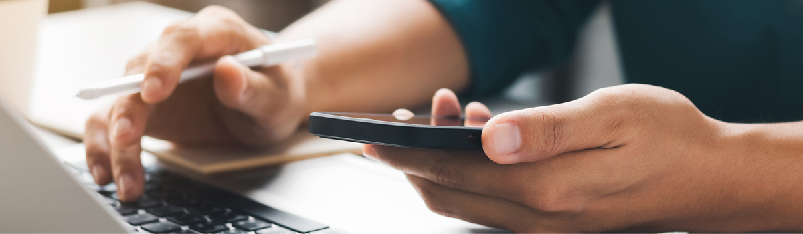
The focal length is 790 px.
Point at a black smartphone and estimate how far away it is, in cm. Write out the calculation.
Position in the image: (397, 130)
Edge pixels: (309, 124), (479, 136)
Apparent size = sqrt((479 - 309)^2 + (136 - 124)^2) = 170 px
True size: about 8.0 cm
Distance = focal length * true size / apparent size = 790 * 8.0 / 170 = 37.2 cm
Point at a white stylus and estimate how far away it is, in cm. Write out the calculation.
Position in the image: (208, 68)
Edge pixels: (75, 95), (314, 47)
Apparent size = sqrt((314 - 75)^2 + (95 - 47)^2) = 244 px
True size: about 17.3 cm
Distance = focal length * true size / apparent size = 790 * 17.3 / 244 = 56.0 cm
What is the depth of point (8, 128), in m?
0.304
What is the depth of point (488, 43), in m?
0.780
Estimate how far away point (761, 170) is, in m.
0.427
